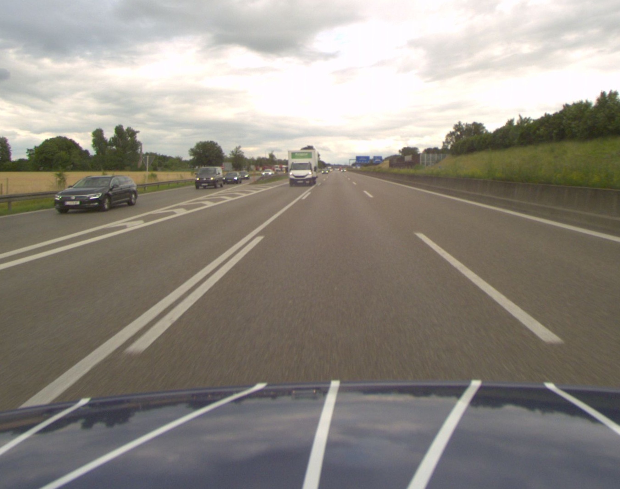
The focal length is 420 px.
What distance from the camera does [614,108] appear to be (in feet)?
189

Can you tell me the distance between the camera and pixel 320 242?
9467 mm

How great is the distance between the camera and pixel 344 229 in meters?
11.3

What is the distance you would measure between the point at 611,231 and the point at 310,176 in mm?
28989

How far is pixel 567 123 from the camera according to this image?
224 feet

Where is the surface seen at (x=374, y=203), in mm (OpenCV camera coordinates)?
(2987, -1913, 18754)

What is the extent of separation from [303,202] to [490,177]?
8.89 meters

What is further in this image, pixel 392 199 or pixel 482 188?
pixel 392 199

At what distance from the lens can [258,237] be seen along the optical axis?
1054cm

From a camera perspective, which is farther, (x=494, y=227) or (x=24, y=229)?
(x=24, y=229)

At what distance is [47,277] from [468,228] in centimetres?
930

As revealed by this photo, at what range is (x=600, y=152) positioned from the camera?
5372cm

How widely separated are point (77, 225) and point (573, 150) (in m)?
71.0

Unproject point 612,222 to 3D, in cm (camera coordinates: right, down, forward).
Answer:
(673, -50, 888)

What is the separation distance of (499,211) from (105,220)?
13.8m

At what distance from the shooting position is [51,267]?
8.01 metres

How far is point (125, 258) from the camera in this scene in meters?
8.56

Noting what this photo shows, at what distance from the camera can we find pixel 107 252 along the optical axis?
30.4ft

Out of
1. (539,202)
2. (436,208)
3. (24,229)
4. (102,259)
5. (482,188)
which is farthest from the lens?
(482,188)

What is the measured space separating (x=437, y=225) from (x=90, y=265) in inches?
331

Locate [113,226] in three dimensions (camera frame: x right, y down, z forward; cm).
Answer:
(-611, -67, 1356)

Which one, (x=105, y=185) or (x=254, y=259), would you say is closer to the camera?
(x=254, y=259)

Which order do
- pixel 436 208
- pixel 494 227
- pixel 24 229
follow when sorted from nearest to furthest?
pixel 494 227
pixel 24 229
pixel 436 208
